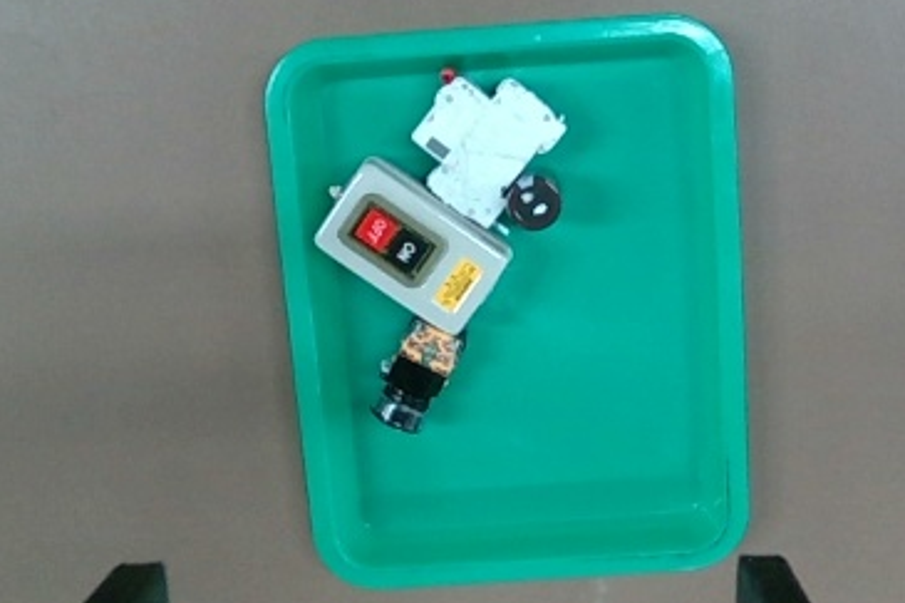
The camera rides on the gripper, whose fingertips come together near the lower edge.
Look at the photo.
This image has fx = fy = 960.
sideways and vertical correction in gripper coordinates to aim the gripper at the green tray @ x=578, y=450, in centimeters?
4.7 cm to the right, then 12.2 cm down

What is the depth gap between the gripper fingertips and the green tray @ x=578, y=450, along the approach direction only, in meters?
~0.425 m

